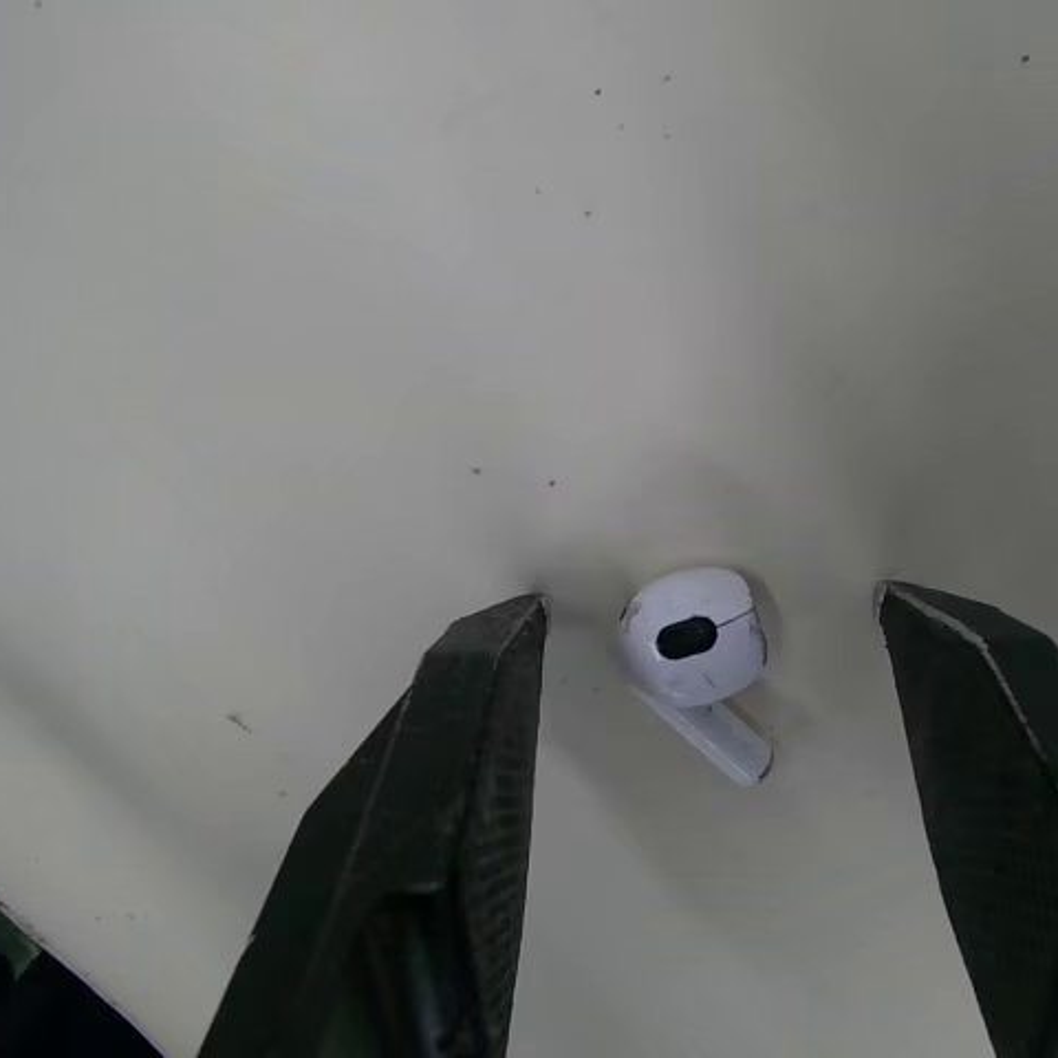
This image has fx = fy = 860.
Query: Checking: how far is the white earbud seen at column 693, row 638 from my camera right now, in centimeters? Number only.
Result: 9.8
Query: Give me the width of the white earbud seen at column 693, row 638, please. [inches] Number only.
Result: 0.6
